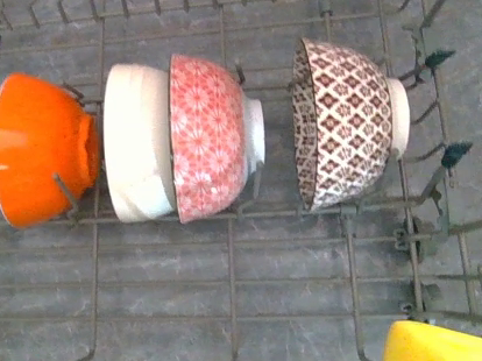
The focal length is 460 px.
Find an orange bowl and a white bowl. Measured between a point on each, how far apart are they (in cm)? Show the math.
Orange bowl: at (39, 163), depth: about 30.4 cm
White bowl: at (139, 156), depth: about 28.0 cm
Difference in the image plane: about 6.9 cm
Depth difference = 30.4 - 28.0 = 2.4 cm
Total distance = sqrt(difference in the image plane^2 + depth difference^2) = sqrt(6.9^2 + 2.4^2) = 7.3 cm
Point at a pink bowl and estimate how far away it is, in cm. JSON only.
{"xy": [208, 154], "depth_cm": 26.9}
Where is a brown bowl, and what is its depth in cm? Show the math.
Location: (345, 140)
Edges: (345, 48), (356, 195)
Apparent size = sqrt((356 - 345)^2 + (195 - 48)^2) = 147 px
Real size: about 9.0 cm
Distance from the camera = focal length * real size / apparent size = 460 * 9.0 / 147 = 28.2 cm
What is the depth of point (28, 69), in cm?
45.5
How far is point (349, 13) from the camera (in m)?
0.418
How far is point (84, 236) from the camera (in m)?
0.404
